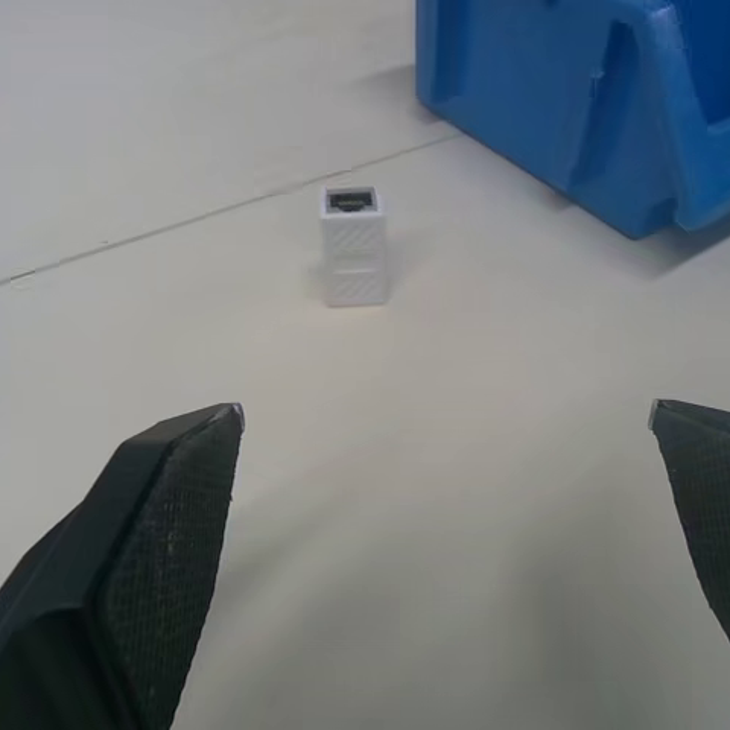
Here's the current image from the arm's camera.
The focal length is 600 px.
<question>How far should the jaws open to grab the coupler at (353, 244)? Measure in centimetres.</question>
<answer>1.9 cm</answer>
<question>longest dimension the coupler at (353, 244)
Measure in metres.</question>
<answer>0.037 m</answer>
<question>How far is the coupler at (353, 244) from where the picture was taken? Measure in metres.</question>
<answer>0.175 m</answer>
